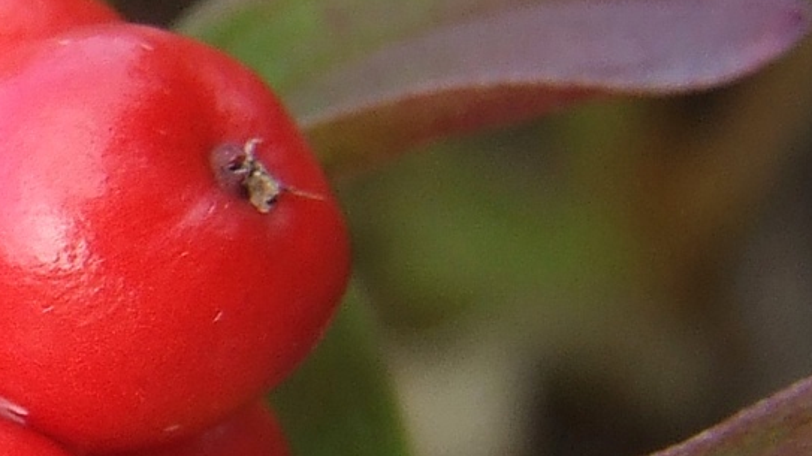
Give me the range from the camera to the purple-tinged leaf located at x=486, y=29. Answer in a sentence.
I'd say 2.4 inches.
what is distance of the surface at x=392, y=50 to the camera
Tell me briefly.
Close to 2.4 inches.
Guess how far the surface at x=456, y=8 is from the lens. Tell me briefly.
Somewhere near 2.4 inches.
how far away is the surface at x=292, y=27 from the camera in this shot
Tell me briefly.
Roughly 2.5 inches.
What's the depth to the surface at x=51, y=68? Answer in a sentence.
I'd estimate 2.0 inches.
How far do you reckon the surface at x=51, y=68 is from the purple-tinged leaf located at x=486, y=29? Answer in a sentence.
My estimate is 0.5 inches.
